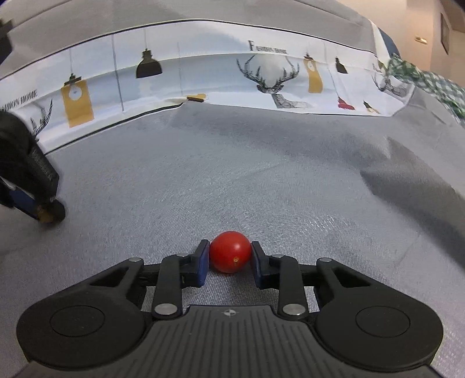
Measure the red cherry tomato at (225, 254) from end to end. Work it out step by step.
True span ~ 2.7 cm
Edges: (214, 266), (244, 236)
Apparent span = sqrt((244 - 214)**2 + (266 - 236)**2) = 42 px
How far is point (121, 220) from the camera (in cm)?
18.1
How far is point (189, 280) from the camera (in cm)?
9.4
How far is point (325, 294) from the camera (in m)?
0.07
